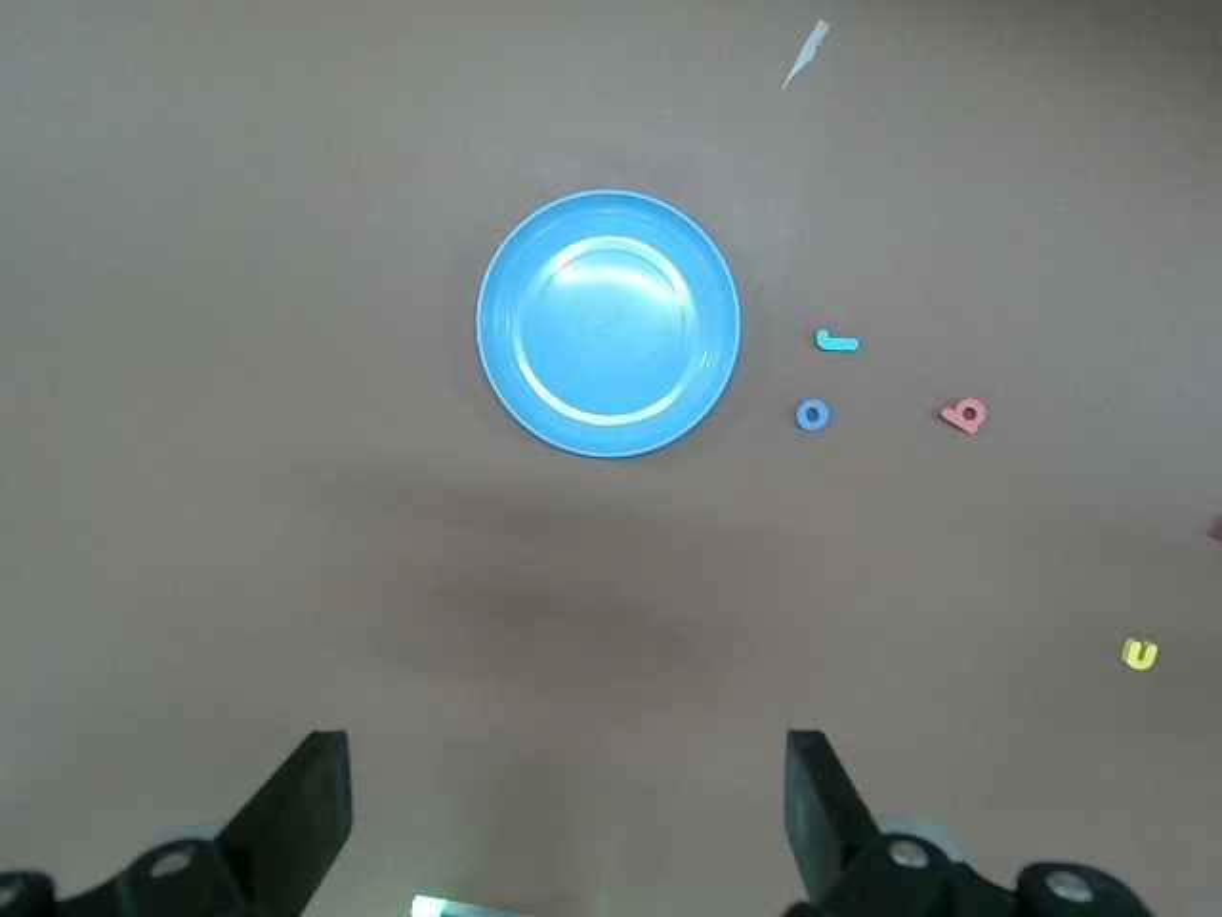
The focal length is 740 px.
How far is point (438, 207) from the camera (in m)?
0.560
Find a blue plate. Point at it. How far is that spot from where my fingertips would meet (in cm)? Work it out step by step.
Where the fingertips would meet: pixel (570, 746), depth ≈ 16.4 cm
Blue plate: pixel (608, 300), depth ≈ 56.8 cm
Forward = object depth − fingertip depth = 56.8 − 16.4 = 40.4 cm
Right of the fingertips ≈ 0.4 cm
Down from the fingertips ≈ -18.9 cm
Distance = √(forward² + right² + down²) = √(40.4² + 0.4² + (-18.9)²) = 44.6 cm
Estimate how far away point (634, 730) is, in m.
0.637
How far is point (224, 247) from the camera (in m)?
0.563
